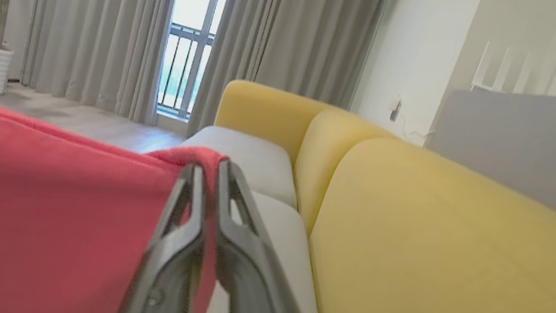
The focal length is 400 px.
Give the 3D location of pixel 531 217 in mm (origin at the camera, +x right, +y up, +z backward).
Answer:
(317, -76, -566)

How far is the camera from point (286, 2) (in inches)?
130.06

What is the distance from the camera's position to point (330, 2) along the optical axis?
3322mm

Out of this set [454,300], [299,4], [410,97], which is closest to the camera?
[454,300]

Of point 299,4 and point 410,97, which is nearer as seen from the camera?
point 410,97

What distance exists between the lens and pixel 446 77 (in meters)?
1.552

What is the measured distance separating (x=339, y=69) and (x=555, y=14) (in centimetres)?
199.1

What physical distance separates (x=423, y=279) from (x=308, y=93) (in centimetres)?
295.4

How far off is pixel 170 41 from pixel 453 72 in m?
2.631

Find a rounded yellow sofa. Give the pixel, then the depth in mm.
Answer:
(482,257), 489 mm

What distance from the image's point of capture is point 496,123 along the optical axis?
3.877 ft

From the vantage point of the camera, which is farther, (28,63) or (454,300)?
(28,63)

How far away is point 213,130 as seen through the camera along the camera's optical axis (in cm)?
225.2

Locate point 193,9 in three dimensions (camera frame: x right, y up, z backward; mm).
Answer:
(-747, 1308, -3440)

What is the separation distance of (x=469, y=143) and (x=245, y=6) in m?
2.507

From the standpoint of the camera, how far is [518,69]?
58.81 inches

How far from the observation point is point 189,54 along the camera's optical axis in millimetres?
3518

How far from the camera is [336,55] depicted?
337.8cm
